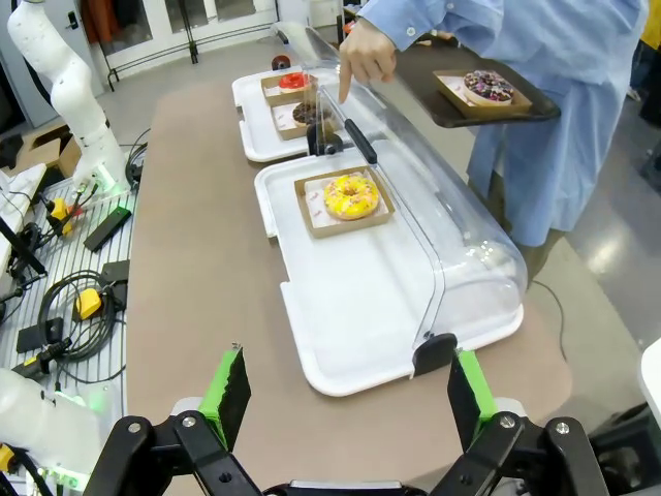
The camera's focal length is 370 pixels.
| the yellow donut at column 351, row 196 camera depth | 62.8 cm |
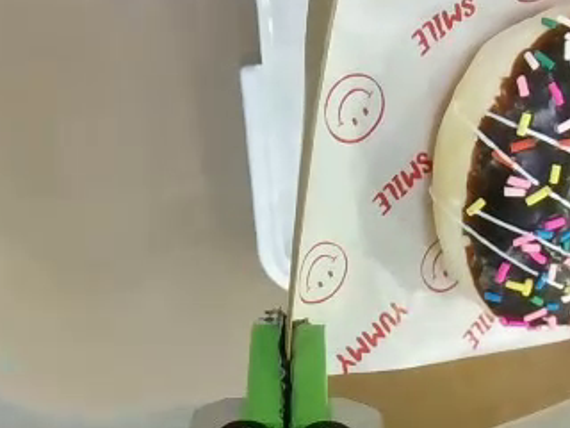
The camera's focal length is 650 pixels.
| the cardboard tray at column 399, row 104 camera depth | 16.9 cm |
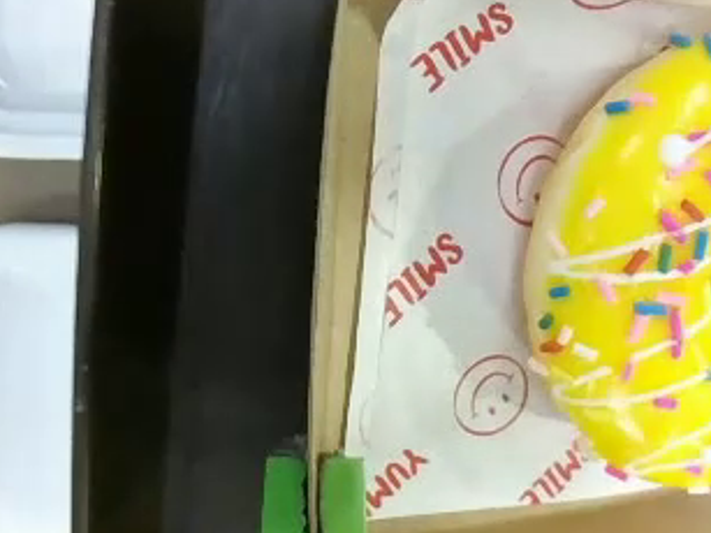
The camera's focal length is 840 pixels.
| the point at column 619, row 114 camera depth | 15.3 cm |
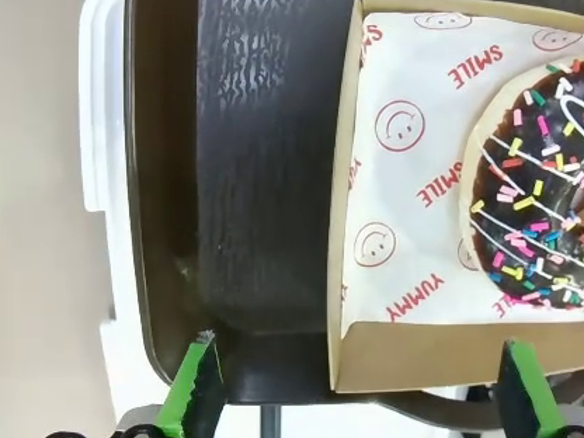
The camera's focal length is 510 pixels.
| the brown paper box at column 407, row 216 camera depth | 18.2 cm |
